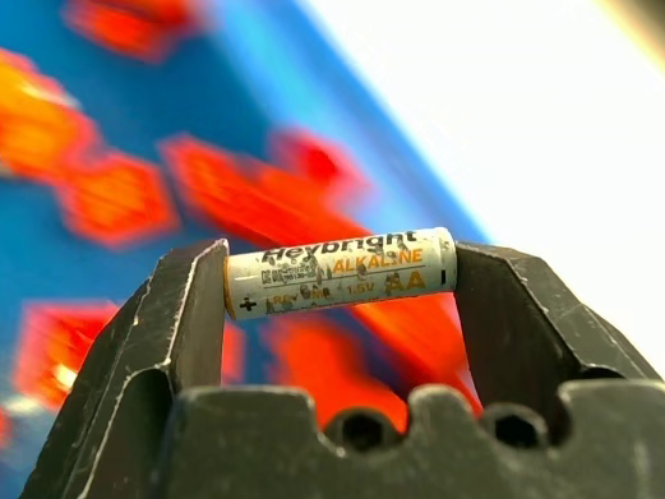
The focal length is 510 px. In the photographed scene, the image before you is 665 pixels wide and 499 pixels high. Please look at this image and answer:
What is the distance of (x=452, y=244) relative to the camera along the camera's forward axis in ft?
0.347

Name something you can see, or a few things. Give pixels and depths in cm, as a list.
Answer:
- battery [338, 273]: 10.4 cm

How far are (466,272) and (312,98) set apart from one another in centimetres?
15.9

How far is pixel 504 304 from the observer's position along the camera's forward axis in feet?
0.272

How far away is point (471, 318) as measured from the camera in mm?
100

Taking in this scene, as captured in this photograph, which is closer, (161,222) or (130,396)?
(130,396)

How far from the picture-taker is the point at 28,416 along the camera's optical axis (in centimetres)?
16.5

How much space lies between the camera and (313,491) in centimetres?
4.7

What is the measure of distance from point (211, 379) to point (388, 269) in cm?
4.1

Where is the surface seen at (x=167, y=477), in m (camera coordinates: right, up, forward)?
(-0.016, -0.023, 0.049)

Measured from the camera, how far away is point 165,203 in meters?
0.204

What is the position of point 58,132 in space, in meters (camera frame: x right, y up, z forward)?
(-0.119, 0.051, 0.211)

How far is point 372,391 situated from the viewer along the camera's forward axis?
183 mm

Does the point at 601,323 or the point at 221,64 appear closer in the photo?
the point at 601,323

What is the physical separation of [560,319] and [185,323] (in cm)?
5.1

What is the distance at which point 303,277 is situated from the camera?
10.5cm

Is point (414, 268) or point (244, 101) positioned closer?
point (414, 268)

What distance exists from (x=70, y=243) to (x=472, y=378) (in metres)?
0.163
